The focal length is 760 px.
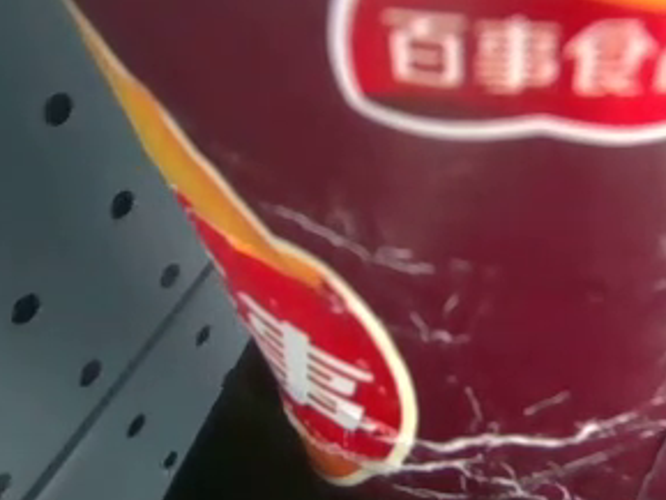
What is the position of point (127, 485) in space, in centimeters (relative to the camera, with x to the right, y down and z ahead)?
(-4.5, 5.3, 18.3)

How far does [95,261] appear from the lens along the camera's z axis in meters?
0.146

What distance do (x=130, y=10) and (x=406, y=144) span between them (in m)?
0.015

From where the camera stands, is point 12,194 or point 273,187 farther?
point 12,194

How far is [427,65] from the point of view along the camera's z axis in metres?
0.034

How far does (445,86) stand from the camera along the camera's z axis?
3.4 centimetres

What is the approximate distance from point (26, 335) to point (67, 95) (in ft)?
0.139

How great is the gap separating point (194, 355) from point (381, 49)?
0.159 meters

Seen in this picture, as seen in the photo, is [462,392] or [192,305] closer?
[462,392]

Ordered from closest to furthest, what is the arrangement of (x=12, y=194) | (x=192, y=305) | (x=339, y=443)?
(x=339, y=443) < (x=12, y=194) < (x=192, y=305)

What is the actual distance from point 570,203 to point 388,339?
0.017 m

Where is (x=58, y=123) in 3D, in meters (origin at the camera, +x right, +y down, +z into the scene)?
(-0.043, -0.020, 0.127)

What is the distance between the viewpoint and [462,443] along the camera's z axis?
0.058 meters

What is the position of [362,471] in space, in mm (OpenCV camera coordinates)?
(3, 19, 65)

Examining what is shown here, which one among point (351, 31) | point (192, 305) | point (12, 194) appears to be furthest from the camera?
point (192, 305)

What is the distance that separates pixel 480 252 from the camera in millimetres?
42

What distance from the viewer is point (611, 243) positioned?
4.0 centimetres

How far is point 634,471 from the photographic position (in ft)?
0.195

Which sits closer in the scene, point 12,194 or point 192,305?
point 12,194

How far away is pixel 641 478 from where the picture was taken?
2.40 inches

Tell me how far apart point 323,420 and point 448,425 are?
11mm

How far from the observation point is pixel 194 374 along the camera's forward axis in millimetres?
189
